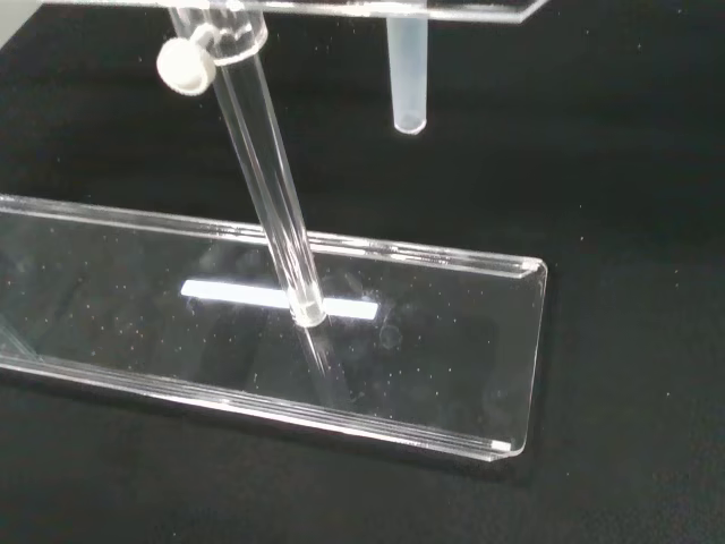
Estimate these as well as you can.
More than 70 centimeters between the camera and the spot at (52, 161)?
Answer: No.
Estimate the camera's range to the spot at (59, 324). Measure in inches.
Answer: Roughly 12.7 inches.
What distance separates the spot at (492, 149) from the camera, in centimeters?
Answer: Roughly 37.2 centimeters.
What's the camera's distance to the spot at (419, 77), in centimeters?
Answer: Roughly 19.7 centimeters.
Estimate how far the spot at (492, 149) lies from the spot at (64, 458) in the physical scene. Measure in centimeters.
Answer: Roughly 25.4 centimeters.
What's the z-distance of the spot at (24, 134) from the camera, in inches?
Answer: Roughly 16.7 inches.
